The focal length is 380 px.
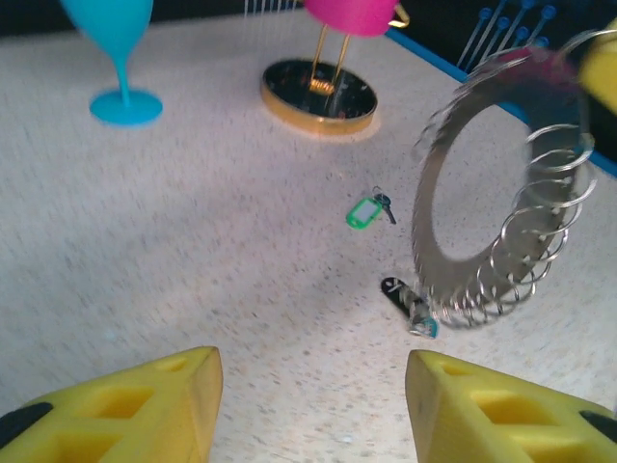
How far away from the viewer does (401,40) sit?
0.74 metres

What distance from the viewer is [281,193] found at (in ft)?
1.24

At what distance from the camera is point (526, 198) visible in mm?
150

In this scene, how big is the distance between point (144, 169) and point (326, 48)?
0.40 metres

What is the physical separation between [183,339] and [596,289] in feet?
1.32

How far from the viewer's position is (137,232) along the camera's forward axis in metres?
0.31

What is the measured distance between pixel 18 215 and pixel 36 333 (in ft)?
0.36

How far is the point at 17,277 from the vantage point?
0.27 m

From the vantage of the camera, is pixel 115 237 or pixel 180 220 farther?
pixel 180 220

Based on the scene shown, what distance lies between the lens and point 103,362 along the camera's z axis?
243 mm

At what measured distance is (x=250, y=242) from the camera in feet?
1.08

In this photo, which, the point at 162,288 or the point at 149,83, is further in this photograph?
the point at 149,83

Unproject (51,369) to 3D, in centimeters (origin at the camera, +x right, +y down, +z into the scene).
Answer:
(-16.2, 8.7, 23.4)

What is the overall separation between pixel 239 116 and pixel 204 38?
0.20 m

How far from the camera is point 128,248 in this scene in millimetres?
302

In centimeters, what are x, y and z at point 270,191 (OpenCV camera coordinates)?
(-3.8, -4.0, 37.7)

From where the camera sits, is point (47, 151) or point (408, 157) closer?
point (47, 151)

